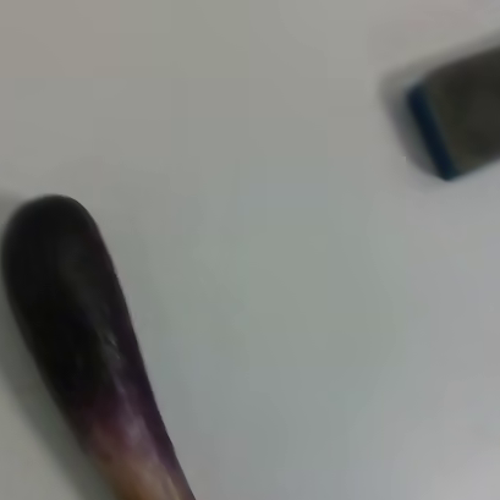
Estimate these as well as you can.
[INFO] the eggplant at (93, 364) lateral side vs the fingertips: left
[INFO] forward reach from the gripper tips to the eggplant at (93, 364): 15.0 cm
